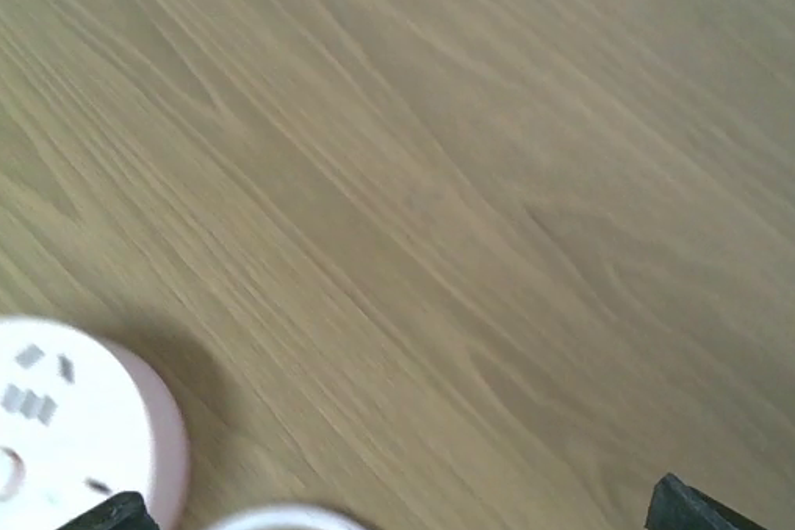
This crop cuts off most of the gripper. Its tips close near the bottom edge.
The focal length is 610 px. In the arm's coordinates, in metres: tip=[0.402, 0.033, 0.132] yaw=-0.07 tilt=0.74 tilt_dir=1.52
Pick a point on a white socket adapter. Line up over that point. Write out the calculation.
White socket adapter: at (33, 418)
Going straight down, the gripper lands at: (413, 505)
Error right in the image ≈ -0.121 m
Error up in the image ≈ 0.028 m
Image right, in the arm's axes = (cos(yaw), sin(yaw)) = (cos(-0.07), sin(-0.07)) = (0.998, -0.070)
Image up, in the arm's axes = (-sin(yaw), cos(yaw)) = (0.070, 0.998)
Move = error right × image right + error up × image up = -0.121 × (0.998, -0.070) + 0.028 × (0.070, 0.998) = (-0.119, 0.036) m
Goal = tip + move = (0.402, 0.033) + (-0.119, 0.036) = (0.283, 0.069) m
Distance to move = √((-0.119)² + 0.036²) = 0.124 m
Lined up to begin with (within 0.02 m)? 0.124 ≥ 0.02, so no
